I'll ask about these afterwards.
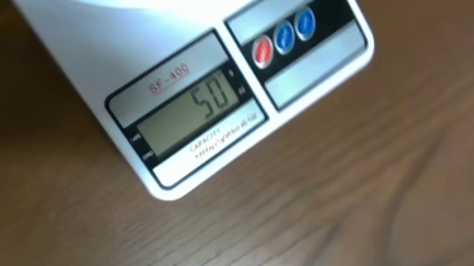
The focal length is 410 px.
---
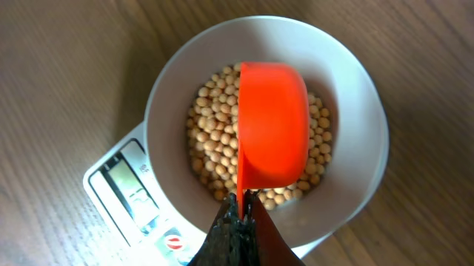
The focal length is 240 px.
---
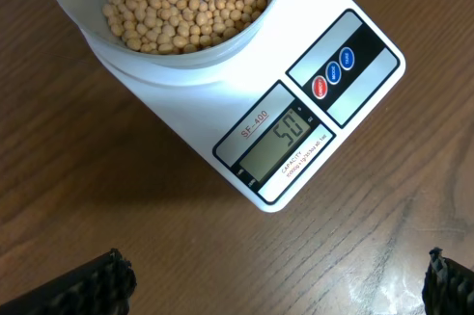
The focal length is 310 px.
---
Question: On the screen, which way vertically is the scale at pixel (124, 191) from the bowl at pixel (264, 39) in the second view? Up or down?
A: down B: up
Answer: A: down

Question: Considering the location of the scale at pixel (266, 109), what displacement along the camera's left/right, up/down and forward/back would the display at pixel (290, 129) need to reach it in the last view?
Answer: 0.016 meters to the left, 0.013 meters up and 0.002 meters back

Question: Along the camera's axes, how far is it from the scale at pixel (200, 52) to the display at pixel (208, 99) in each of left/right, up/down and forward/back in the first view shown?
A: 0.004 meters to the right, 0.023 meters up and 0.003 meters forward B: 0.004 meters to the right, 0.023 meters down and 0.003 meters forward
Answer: B: 0.004 meters to the right, 0.023 meters down and 0.003 meters forward

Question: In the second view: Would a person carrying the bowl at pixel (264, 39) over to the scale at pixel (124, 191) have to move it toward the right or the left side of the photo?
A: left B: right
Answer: A: left

